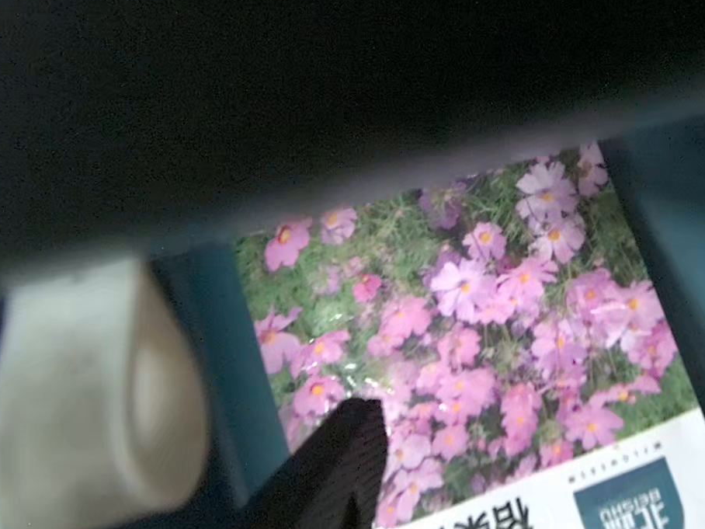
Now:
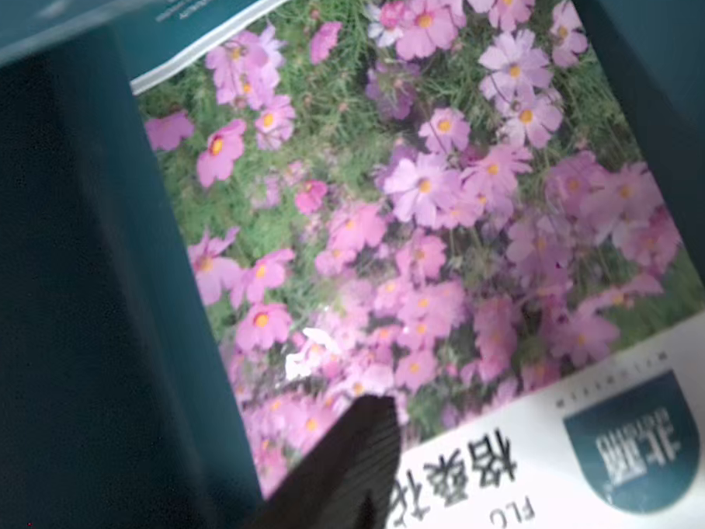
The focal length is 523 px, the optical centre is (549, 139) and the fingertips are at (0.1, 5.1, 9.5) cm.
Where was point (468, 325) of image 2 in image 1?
[496, 406]
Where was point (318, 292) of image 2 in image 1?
[369, 370]
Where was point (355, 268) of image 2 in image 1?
[402, 351]
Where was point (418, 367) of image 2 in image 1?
[452, 440]
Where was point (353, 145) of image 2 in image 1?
[406, 247]
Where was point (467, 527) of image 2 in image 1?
out of view
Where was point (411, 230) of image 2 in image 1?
[451, 323]
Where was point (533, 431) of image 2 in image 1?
[547, 501]
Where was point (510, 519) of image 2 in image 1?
out of view
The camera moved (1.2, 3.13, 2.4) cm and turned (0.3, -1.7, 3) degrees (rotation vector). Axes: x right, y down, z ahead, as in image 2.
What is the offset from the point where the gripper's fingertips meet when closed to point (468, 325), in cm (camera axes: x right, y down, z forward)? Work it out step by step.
Same point in image 1: (496, 406)
Lens distortion: small, but non-square pixels can throw off triangulation
Estimated depth ≈ 11.9 cm
Right of the camera ≈ -1.8 cm
Down from the camera ≈ 4.0 cm
Offset = (right, down, depth) - fingertips = (-1.8, 4.0, 11.9) - (0.1, 5.1, 9.5) = (-1.9, -1.1, 2.4) cm
If I closed now, would that point be between the fingertips? no
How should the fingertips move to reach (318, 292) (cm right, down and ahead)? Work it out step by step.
Same point in image 1: (369, 370)
Lens distortion: small, but non-square pixels can throw off triangulation
Estimated depth ≈ 12.6 cm
Right of the camera ≈ -5.6 cm
Down from the camera ≈ 3.5 cm
Offset = (right, down, depth) - fingertips = (-5.6, 3.5, 12.6) - (0.1, 5.1, 9.5) = (-5.7, -1.6, 3.1) cm
If I closed now, would that point be between the fingertips? no
